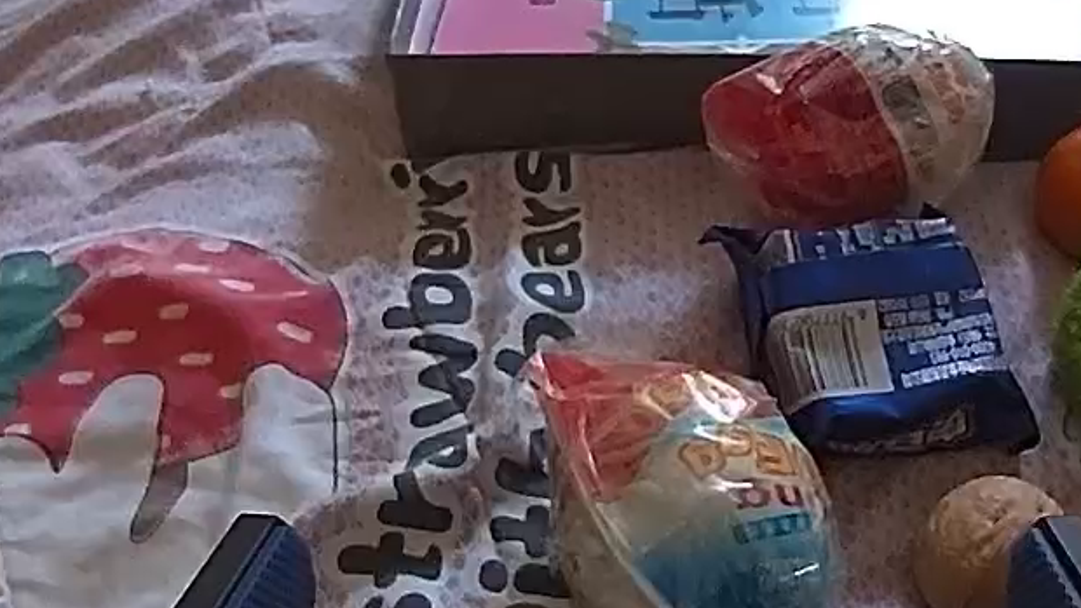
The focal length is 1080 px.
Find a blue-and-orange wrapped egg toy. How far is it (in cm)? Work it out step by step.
Pixel: (698, 523)
Edges: (554, 545), (828, 495)
Apparent size = √((828 − 554)² + (545 − 495)²) = 279 px
Real size ≈ 5.1 cm
Distance from the camera = focal length × real size / apparent size = 1080 × 5.1 / 279 = 19.7 cm
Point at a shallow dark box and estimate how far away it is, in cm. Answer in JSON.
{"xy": [515, 105], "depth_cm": 30.6}
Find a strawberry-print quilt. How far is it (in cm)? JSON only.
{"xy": [166, 27], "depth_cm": 36.2}
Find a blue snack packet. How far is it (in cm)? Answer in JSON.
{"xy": [890, 335], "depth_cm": 23.9}
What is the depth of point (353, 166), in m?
0.323
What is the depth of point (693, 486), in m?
0.185
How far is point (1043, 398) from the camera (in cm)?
25.3
